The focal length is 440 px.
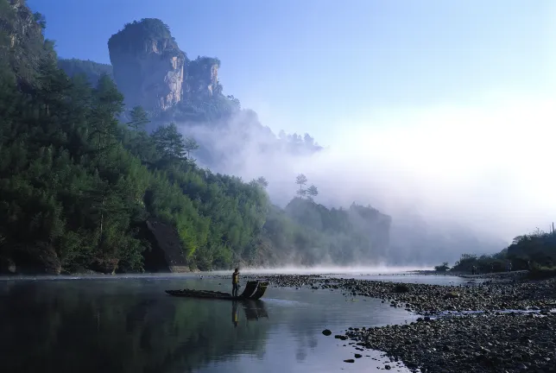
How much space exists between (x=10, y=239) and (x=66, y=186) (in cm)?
1398

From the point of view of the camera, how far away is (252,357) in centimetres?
1555

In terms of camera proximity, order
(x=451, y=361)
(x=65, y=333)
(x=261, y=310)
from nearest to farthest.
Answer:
(x=451, y=361) < (x=65, y=333) < (x=261, y=310)

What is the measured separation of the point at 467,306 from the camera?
30.9 m

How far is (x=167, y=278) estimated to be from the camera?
71875 mm

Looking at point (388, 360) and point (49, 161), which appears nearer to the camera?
point (388, 360)

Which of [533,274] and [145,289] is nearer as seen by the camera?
[145,289]

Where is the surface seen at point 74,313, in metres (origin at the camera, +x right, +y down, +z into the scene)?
(-11.86, 7.43, 25.44)

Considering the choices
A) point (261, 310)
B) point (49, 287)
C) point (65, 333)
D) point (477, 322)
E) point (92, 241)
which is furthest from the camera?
point (92, 241)

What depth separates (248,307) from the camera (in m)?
30.8

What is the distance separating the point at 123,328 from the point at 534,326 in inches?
757

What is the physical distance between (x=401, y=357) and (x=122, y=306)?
21047mm

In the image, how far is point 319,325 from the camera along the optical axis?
23.2 metres

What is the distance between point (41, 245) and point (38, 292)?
30.5m

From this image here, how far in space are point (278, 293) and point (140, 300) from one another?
1469 centimetres

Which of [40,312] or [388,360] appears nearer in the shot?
[388,360]

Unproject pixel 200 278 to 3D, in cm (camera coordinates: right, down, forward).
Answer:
(-1334, 1588, 7531)

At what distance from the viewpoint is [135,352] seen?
15766mm

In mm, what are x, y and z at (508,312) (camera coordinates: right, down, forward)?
(14104, 7753, 26734)

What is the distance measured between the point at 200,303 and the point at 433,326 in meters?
18.1

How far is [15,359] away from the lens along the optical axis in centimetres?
1420

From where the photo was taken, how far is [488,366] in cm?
1367

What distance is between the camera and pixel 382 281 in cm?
7000
